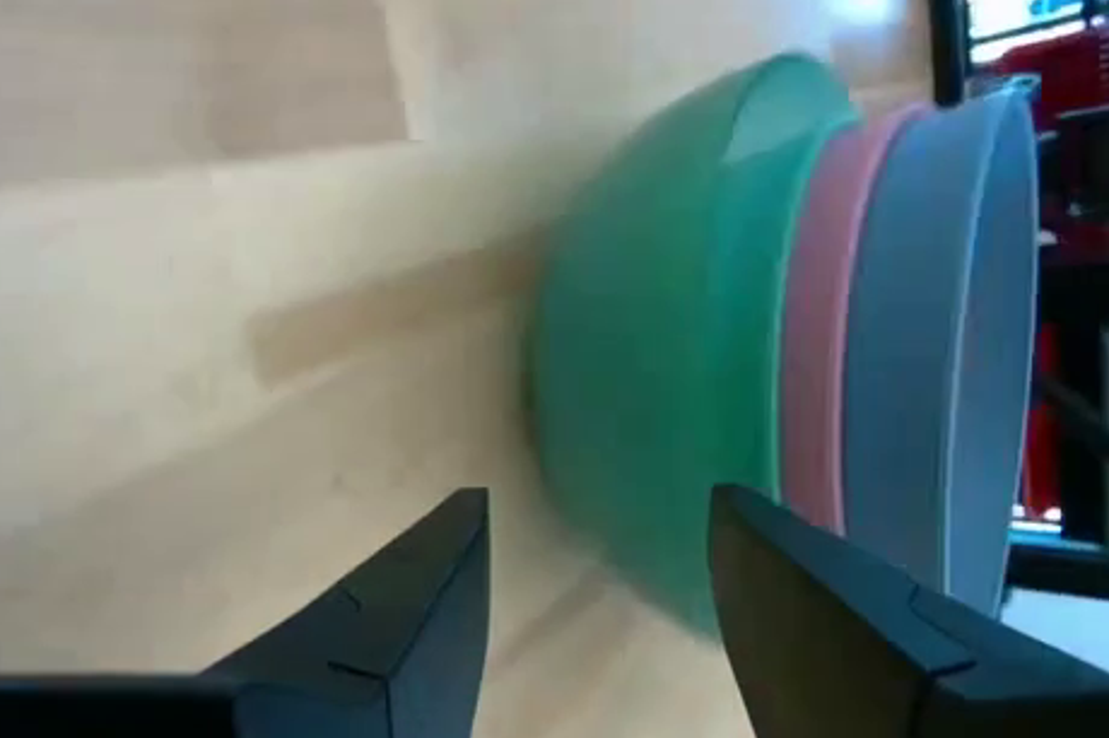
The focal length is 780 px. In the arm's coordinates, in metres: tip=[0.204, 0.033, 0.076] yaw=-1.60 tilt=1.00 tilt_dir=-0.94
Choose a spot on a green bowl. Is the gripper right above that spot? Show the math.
Green bowl: pixel (659, 432)
Going straight down, the gripper lands at: (246, 531)
Offset right in the picture ≈ 0.062 m
Offset up in the picture ≈ 0.021 m
Picture right, in the arm's axes = (cos(yaw), sin(yaw)) = (cos(-1.60), sin(-1.60)) = (-0.029, -1.000)
Picture up, in the arm's axes = (-sin(yaw), cos(yaw)) = (1.000, -0.029)
Move = offset right × picture right + offset up × picture up = 0.062 × (-0.029, -1.000) + 0.021 × (1.000, -0.029) = (0.019, -0.063) m
New position = tip + move = (0.204, 0.033) + (0.019, -0.063) = (0.223, -0.030) m
Distance to move = √(0.019² + (-0.063)²) = 0.066 m
Lined up (within 0.02 m)? 0.066 ≥ 0.02, so no
